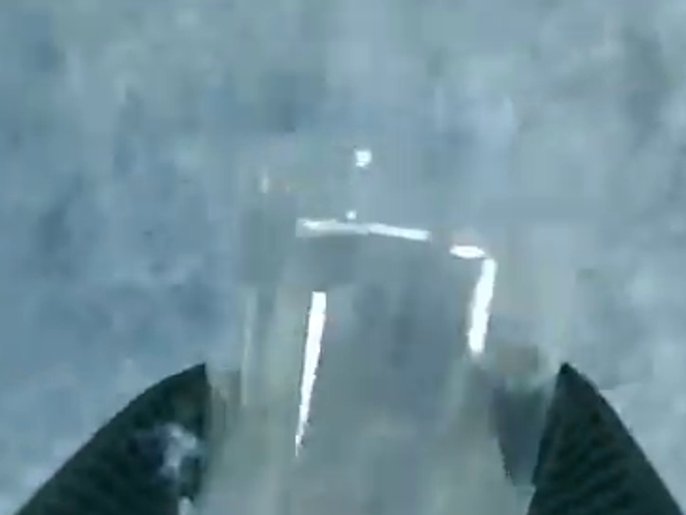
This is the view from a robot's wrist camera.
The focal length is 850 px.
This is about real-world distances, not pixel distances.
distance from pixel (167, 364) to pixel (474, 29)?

Approximately 67 millimetres.

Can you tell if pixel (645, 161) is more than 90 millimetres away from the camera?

Yes.

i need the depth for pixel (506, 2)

Approximately 106 millimetres.

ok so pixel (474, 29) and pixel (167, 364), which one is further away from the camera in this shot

Pixel (167, 364).

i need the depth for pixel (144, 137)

Approximately 117 millimetres.

